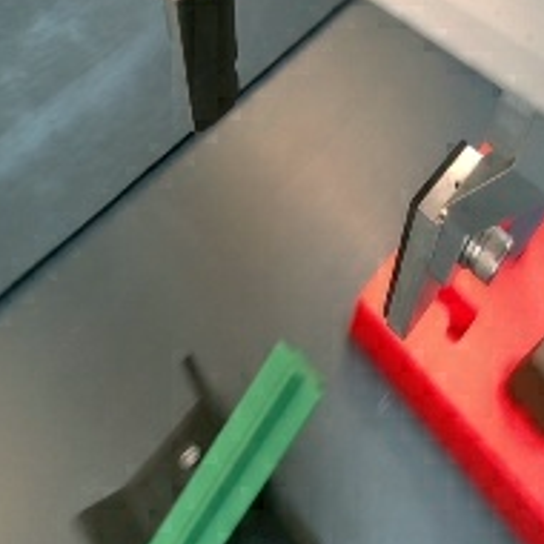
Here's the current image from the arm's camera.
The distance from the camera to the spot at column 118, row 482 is 33 centimeters.
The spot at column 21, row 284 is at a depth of 39 centimeters.
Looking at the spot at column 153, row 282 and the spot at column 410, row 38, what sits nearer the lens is the spot at column 153, row 282.
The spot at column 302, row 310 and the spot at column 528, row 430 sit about 18 centimeters from each other.
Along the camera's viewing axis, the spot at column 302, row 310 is 38 centimeters out.
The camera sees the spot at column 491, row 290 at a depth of 33 centimeters.
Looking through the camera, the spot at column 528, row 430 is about 29 centimeters away.
